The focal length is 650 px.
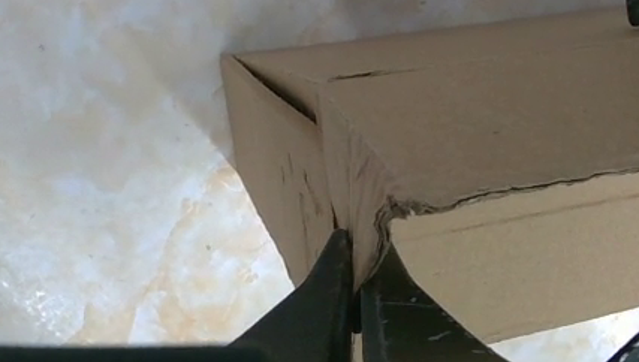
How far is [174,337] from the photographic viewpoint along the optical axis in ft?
1.140

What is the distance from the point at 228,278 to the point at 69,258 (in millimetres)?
79

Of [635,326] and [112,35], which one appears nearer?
[112,35]

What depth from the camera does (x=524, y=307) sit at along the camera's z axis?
158 millimetres

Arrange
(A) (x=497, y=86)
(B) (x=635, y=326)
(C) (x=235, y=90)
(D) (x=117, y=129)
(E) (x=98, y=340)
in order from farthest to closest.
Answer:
(B) (x=635, y=326)
(E) (x=98, y=340)
(D) (x=117, y=129)
(C) (x=235, y=90)
(A) (x=497, y=86)

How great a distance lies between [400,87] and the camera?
17.9 centimetres

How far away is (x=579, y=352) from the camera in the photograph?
423mm

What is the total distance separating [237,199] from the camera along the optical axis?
1.107 ft

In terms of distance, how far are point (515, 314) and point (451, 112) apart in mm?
53

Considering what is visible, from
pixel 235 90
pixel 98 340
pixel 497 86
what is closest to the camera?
pixel 497 86

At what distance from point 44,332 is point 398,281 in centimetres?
27.1

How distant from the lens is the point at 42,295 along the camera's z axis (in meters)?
0.325

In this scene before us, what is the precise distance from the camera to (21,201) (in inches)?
12.27

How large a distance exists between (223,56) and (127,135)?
0.060 m

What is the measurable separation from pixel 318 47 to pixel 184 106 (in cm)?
7.1

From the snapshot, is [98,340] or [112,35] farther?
[98,340]

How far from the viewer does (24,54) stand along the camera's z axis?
296mm

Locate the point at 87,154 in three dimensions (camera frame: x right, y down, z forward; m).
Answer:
(-0.109, -0.013, 0.314)

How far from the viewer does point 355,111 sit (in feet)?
0.534

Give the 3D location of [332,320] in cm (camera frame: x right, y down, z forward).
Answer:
(0.2, 2.0, 9.4)

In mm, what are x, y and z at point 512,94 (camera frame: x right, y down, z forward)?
(52, -23, 169)

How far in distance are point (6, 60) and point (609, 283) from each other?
10.39 inches
